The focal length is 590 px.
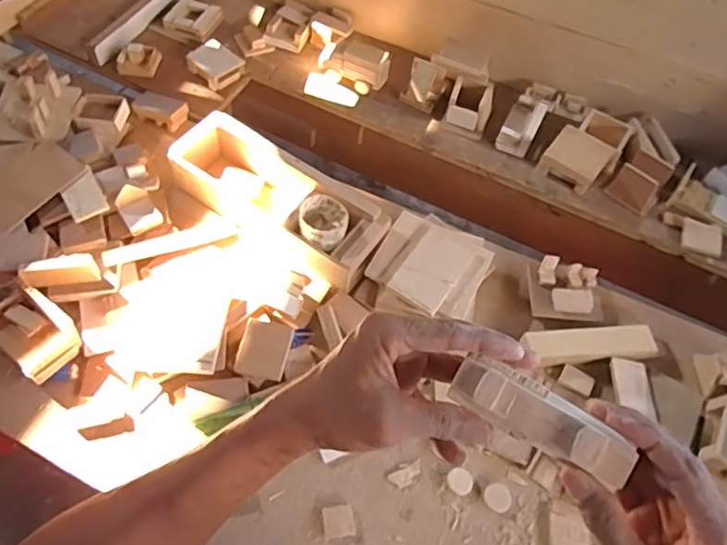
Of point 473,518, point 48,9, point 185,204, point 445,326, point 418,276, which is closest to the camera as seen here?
point 445,326

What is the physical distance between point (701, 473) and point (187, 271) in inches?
25.22

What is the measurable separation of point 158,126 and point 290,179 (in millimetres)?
244

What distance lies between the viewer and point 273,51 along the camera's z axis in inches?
39.91

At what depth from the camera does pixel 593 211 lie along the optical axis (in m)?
0.896

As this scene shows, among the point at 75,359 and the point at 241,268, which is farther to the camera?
the point at 241,268

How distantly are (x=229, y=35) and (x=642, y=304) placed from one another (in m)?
0.806

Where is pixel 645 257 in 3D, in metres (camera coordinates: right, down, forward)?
(0.501, -0.033, 1.086)

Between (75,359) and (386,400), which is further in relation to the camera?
(75,359)

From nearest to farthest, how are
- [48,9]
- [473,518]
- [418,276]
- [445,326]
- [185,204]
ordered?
[445,326] < [473,518] < [418,276] < [185,204] < [48,9]

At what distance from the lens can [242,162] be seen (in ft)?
2.987

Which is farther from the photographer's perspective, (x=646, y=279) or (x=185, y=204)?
(x=646, y=279)

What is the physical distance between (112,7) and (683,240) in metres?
1.033

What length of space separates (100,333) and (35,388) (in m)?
0.096

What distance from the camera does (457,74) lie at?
3.087 feet

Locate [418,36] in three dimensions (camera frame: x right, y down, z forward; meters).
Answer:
(0.101, -0.450, 1.089)

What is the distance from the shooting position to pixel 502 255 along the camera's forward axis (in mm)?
859

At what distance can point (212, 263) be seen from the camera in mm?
814

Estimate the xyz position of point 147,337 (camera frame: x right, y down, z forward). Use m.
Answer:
(-0.276, 0.080, 0.747)

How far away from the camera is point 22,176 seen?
2.568ft

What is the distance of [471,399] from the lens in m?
0.361

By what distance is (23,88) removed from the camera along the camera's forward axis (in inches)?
34.27

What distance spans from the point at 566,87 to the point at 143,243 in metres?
0.710
